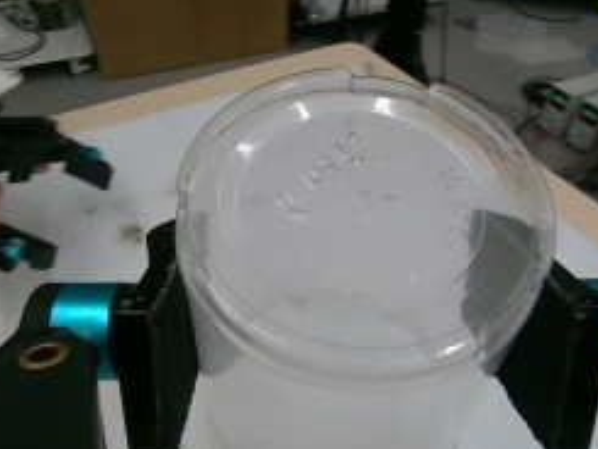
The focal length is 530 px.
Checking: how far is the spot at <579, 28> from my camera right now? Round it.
About 2.43 m.
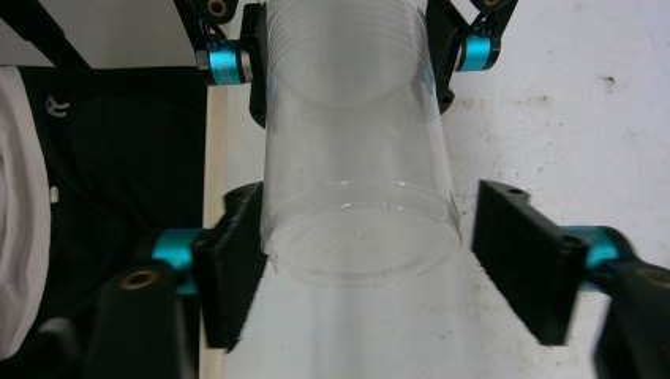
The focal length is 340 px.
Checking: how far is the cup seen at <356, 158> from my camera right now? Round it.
About 0.08 m.
